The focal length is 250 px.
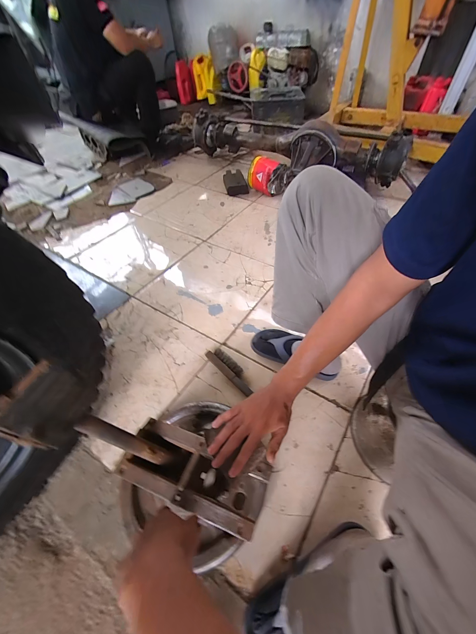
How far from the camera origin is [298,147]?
1.338 meters

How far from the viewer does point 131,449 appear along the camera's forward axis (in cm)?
39.6

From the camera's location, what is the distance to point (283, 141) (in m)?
1.388

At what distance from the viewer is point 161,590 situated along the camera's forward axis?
0.171 meters

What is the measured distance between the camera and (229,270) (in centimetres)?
98.0

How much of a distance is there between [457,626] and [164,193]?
160.7 centimetres

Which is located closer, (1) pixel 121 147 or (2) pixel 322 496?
(2) pixel 322 496

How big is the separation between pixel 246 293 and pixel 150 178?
1.160m

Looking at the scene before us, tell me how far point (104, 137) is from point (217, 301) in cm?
130.2

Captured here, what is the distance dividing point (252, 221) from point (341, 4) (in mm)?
1752

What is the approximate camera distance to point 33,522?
51.3cm

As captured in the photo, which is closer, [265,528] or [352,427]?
[265,528]

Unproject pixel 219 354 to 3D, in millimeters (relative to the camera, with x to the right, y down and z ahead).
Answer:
(-47, 111, 688)

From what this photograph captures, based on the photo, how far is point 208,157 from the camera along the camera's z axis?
175.3 centimetres

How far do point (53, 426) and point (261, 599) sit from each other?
1.369 feet

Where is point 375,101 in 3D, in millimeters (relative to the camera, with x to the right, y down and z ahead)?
(1138, -1747, 2053)

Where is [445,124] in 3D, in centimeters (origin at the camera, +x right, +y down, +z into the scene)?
(130.3, -118.4, 151.3)

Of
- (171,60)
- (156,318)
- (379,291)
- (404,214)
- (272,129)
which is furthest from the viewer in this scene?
(171,60)

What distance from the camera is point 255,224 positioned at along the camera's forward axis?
3.944 ft

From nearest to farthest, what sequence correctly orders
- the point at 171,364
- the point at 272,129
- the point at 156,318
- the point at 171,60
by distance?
the point at 171,364
the point at 156,318
the point at 272,129
the point at 171,60

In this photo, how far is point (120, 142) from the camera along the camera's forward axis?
1.545m

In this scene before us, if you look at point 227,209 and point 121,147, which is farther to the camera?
point 121,147

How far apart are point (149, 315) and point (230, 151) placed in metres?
1.444
